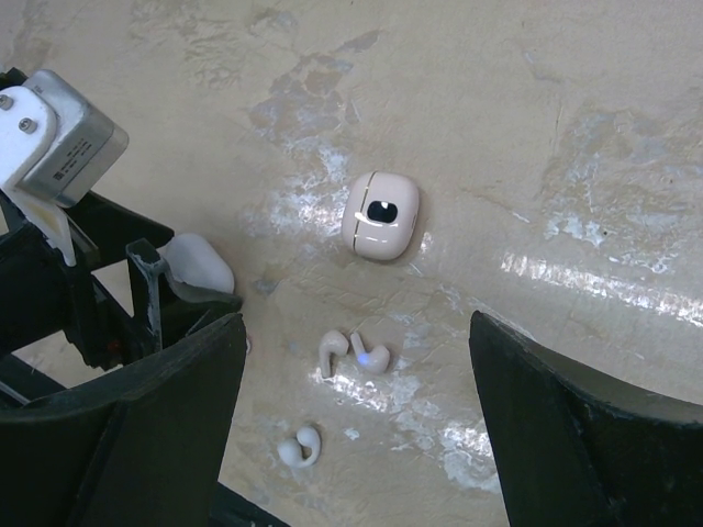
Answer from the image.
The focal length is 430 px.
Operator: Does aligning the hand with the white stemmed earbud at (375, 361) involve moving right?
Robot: Yep
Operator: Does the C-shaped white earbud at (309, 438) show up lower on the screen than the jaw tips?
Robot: Yep
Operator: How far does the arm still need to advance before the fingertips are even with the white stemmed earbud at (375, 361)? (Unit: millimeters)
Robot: About 40 mm
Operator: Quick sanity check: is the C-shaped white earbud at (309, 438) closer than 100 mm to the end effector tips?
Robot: Nope
